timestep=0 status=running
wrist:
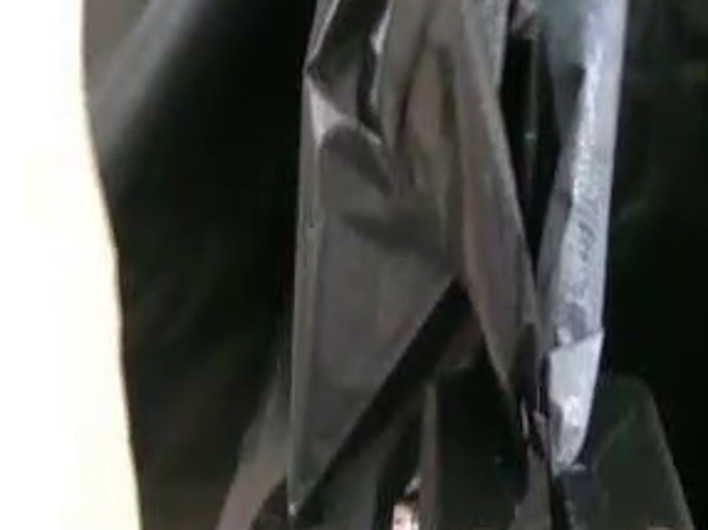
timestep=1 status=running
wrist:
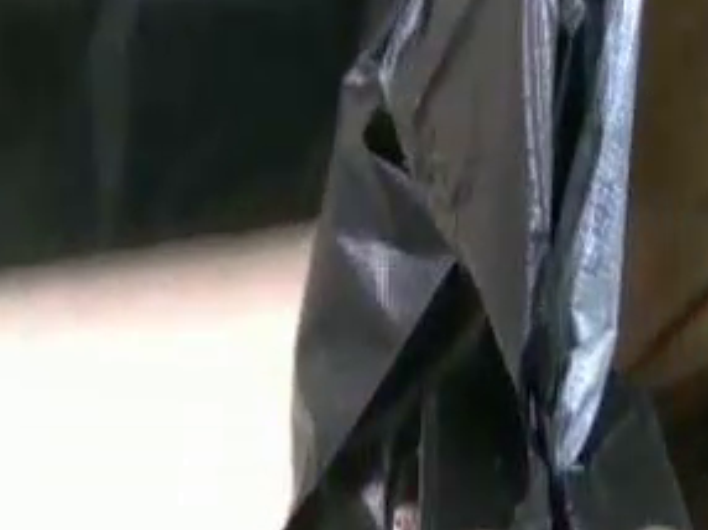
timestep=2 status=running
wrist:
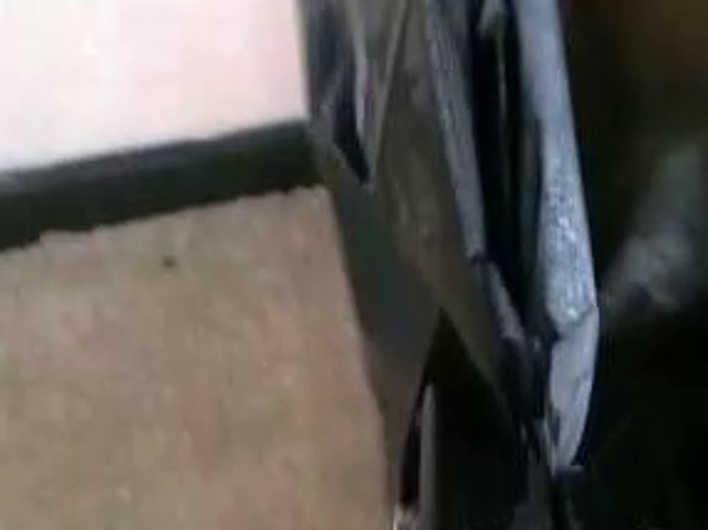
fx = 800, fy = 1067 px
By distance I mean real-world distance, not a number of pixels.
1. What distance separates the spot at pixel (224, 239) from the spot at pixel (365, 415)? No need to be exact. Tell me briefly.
About 139 millimeters.
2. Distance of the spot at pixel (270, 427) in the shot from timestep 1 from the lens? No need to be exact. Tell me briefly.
It's roughly 583 millimeters from the lens.
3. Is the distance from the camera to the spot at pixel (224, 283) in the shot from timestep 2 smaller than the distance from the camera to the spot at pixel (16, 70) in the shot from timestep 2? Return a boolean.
false
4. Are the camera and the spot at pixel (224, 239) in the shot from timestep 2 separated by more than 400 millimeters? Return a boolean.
true
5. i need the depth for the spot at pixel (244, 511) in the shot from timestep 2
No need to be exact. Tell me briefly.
502 millimeters.
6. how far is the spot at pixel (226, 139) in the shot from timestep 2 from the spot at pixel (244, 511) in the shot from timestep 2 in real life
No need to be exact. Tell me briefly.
My estimate is 185 millimeters.
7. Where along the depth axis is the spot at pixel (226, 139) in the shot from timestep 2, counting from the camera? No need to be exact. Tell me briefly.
555 millimeters, roughly.
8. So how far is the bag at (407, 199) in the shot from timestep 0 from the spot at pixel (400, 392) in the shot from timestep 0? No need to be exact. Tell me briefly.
My estimate is 23 millimeters.
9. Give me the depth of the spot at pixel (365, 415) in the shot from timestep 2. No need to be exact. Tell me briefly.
534 millimeters.
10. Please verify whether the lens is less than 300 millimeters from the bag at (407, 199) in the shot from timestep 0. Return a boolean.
true
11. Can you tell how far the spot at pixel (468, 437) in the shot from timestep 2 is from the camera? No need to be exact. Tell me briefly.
Depth: 114 millimeters.
